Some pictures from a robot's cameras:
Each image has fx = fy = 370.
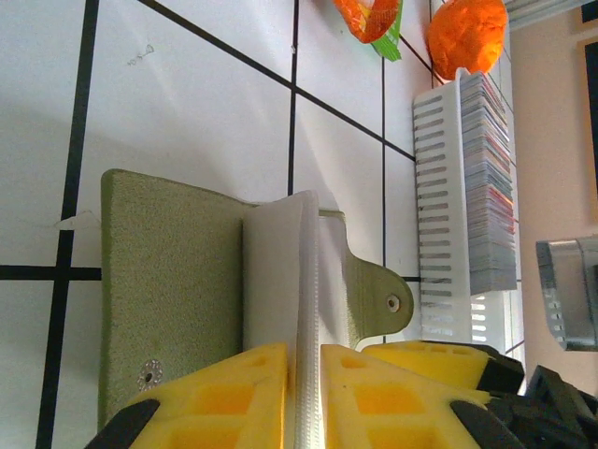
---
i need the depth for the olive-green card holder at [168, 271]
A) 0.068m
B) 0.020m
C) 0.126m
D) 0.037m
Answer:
C) 0.126m
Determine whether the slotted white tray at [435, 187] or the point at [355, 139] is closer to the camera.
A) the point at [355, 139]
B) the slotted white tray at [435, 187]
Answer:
A) the point at [355, 139]
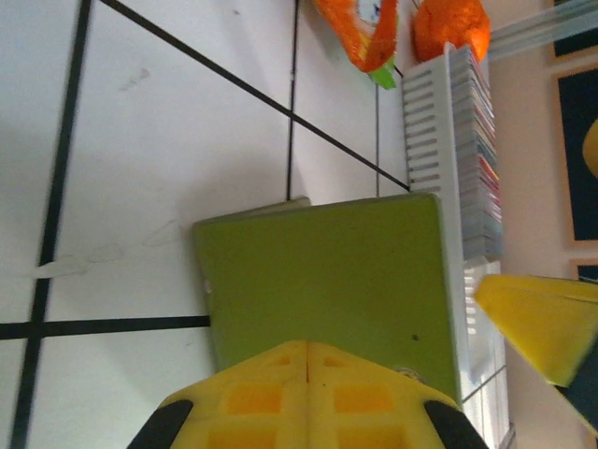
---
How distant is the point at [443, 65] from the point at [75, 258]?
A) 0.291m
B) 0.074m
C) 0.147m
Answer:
A) 0.291m
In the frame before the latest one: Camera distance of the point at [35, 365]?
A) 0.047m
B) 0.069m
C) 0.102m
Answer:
C) 0.102m
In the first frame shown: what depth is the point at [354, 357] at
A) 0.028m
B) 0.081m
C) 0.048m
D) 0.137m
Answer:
B) 0.081m
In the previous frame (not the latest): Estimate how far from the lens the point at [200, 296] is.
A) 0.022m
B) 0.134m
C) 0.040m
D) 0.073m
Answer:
B) 0.134m
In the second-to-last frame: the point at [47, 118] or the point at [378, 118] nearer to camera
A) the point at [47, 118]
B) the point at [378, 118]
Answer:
A) the point at [47, 118]
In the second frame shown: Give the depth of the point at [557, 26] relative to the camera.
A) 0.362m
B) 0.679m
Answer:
B) 0.679m
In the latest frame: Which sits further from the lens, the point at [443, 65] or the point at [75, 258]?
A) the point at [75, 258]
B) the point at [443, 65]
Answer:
B) the point at [443, 65]
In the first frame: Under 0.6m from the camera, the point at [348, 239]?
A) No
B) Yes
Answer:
B) Yes
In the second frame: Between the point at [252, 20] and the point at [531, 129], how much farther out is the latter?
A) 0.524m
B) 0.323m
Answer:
A) 0.524m
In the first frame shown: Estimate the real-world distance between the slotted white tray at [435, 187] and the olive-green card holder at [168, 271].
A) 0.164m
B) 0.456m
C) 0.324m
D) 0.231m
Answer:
D) 0.231m
